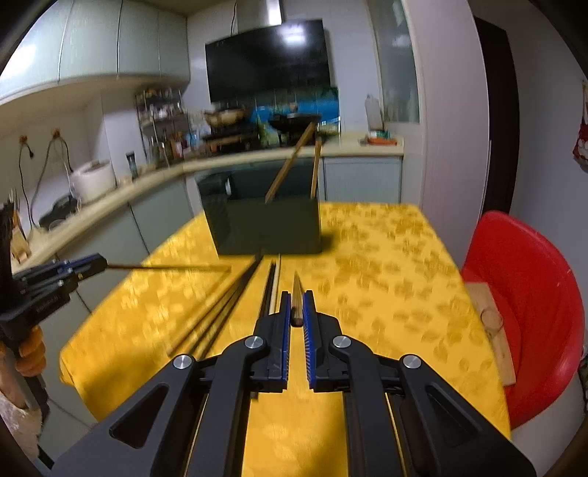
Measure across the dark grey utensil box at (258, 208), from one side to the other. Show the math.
Real size: about 16.1 cm
Edge pixels: (255, 166), (263, 254)
Size in pixels = sqrt((263 - 255)^2 + (254 - 166)^2) = 88 px
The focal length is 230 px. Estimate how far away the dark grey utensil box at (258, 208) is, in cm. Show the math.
Depth = focal length * real size / size in pixels = 230 * 16.1 / 88 = 42.1 cm
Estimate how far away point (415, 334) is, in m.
0.235
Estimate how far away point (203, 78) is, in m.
1.306
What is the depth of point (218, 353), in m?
0.245
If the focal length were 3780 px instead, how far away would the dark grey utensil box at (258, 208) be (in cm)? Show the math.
Depth = focal length * real size / size in pixels = 3780 * 16.1 / 88 = 691.6 cm
